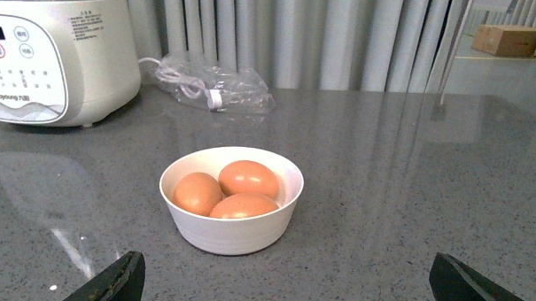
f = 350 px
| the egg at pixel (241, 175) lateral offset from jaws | left by 0.8 in |
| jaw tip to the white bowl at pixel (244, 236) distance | 6.3 in |
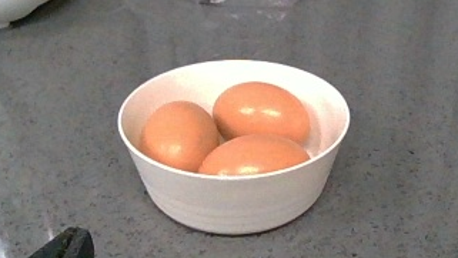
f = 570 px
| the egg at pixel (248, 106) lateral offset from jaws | left by 0.8 in |
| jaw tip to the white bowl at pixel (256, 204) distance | 6.3 in |
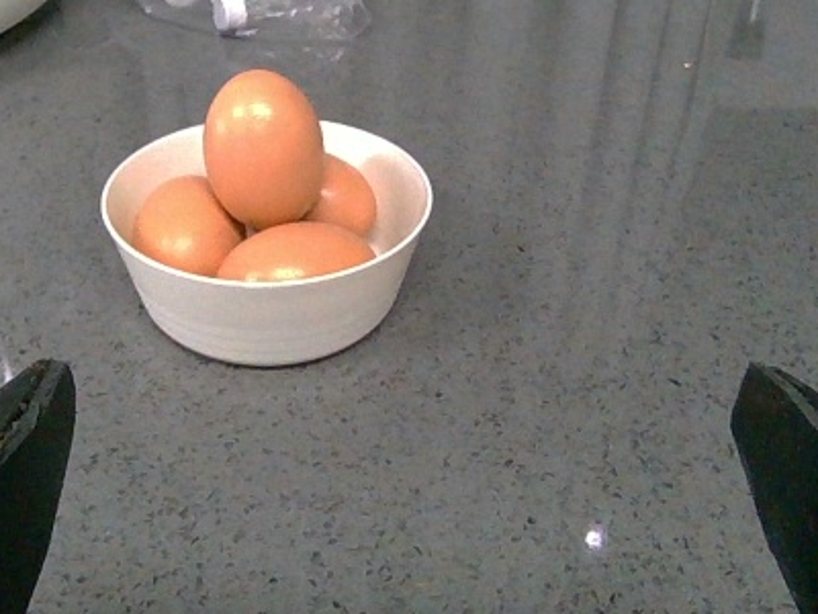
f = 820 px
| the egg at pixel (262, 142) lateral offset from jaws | left by 1.2 in |
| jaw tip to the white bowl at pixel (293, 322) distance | 6.4 in |
